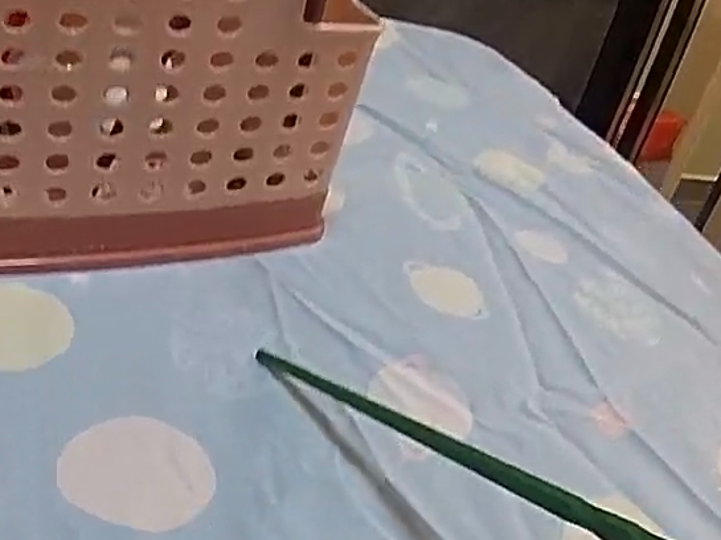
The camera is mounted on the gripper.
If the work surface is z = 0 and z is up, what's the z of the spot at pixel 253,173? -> about 0.034 m
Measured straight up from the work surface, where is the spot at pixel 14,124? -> about 0.060 m
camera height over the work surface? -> about 0.199 m
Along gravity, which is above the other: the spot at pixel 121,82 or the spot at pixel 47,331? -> the spot at pixel 121,82
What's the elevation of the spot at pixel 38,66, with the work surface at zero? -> about 0.085 m
